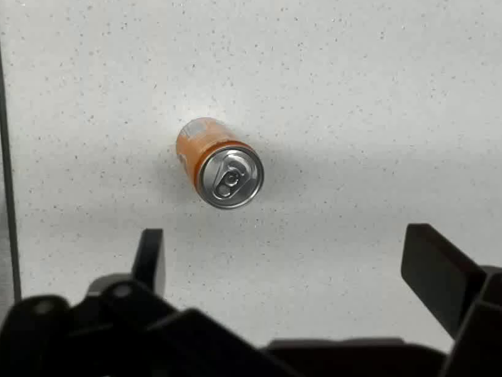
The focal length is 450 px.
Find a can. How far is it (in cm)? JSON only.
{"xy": [222, 163], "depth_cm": 34.2}
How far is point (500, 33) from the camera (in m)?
0.452
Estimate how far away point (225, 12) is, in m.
0.399
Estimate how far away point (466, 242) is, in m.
0.541
